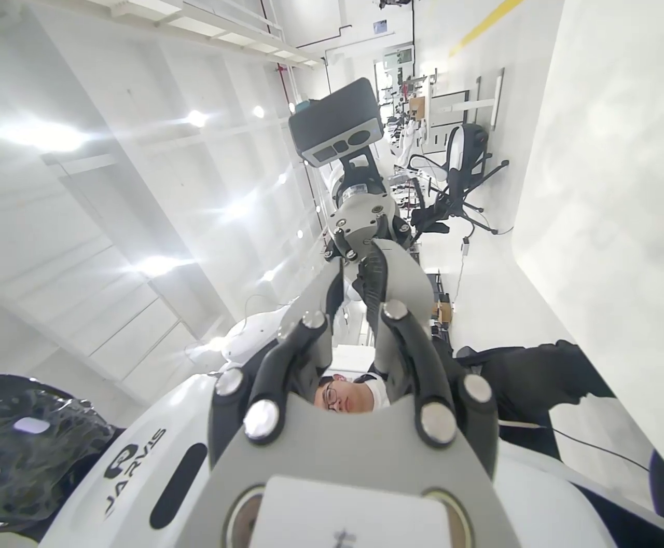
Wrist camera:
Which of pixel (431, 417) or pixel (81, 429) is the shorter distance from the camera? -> Pixel (431, 417)
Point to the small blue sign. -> (380, 25)
